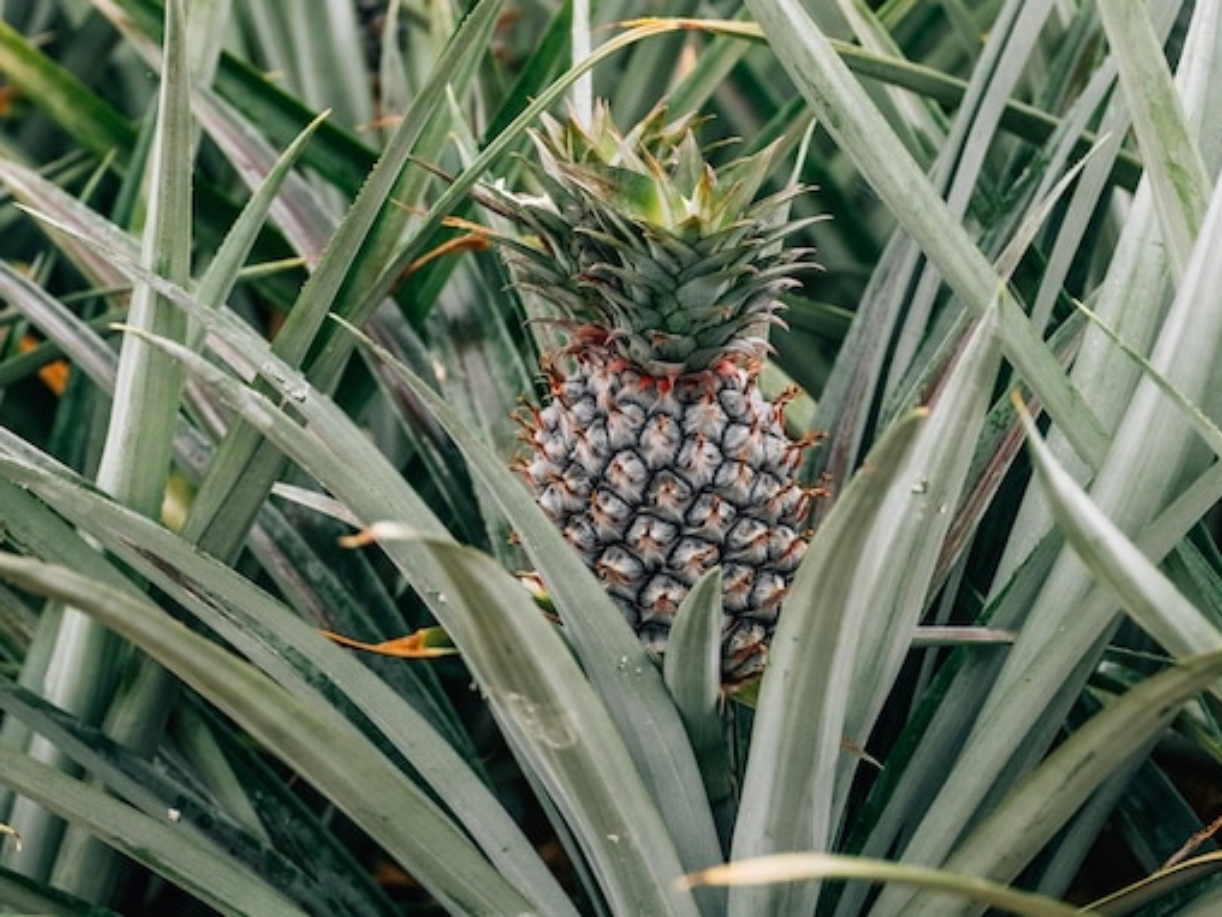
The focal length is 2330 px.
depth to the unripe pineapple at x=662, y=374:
972 millimetres.
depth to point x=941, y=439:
867 millimetres.
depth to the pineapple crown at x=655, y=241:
925 millimetres.
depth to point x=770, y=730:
868 millimetres.
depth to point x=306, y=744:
846 millimetres.
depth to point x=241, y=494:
1018 millimetres.
